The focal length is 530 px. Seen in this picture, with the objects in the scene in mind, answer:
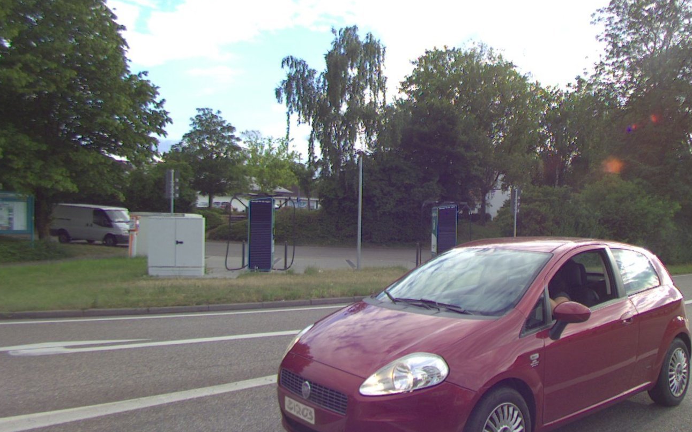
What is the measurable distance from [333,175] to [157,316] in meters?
26.5

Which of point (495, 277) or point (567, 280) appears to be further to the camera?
point (495, 277)

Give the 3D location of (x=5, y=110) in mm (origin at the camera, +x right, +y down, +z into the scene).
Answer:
(-14027, -4185, 23494)

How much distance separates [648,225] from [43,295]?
2540 cm

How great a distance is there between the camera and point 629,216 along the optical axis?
82.6 ft

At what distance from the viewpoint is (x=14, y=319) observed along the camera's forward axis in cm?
893

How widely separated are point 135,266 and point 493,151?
3353 centimetres

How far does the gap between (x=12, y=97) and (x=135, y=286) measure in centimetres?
1305

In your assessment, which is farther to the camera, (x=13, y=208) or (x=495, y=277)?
(x=13, y=208)

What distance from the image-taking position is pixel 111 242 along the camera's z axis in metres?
27.8

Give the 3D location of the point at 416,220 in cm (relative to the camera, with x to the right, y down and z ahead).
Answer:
(488, 32, 3604)

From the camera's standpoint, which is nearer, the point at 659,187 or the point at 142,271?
the point at 142,271

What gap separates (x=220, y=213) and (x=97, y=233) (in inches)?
744

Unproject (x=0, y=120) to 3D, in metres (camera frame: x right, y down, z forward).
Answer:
(-14.33, -3.81, 23.65)

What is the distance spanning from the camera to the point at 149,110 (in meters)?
23.2

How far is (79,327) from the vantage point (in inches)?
324

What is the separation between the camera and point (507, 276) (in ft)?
15.7

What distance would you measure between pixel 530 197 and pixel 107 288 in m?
18.1

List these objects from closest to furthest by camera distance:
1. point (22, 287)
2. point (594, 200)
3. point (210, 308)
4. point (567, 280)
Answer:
point (567, 280) → point (210, 308) → point (22, 287) → point (594, 200)

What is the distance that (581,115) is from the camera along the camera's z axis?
32.8 m

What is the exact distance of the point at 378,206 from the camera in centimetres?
3527

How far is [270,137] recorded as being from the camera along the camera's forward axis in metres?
72.0

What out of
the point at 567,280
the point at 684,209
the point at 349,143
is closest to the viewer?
the point at 567,280
